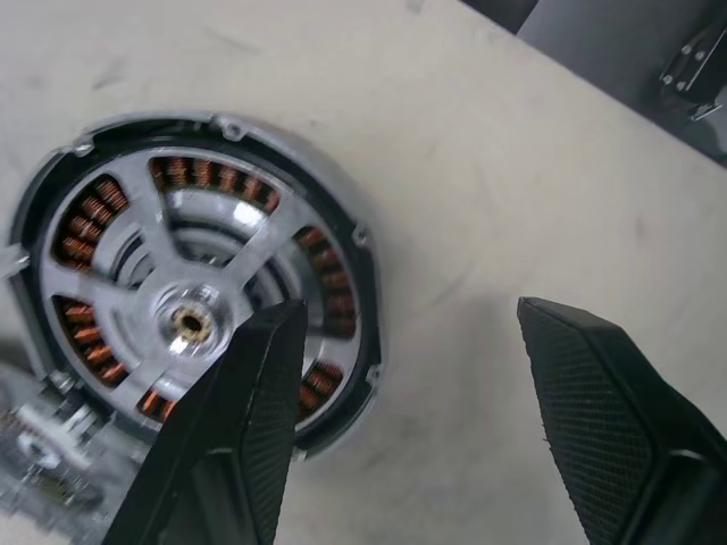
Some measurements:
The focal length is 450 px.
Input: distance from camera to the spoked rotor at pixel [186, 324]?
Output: Looks like 10.4 centimetres.
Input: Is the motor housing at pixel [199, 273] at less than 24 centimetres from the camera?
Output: Yes
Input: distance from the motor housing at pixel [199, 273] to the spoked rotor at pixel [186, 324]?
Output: They're about 1.3 centimetres apart.
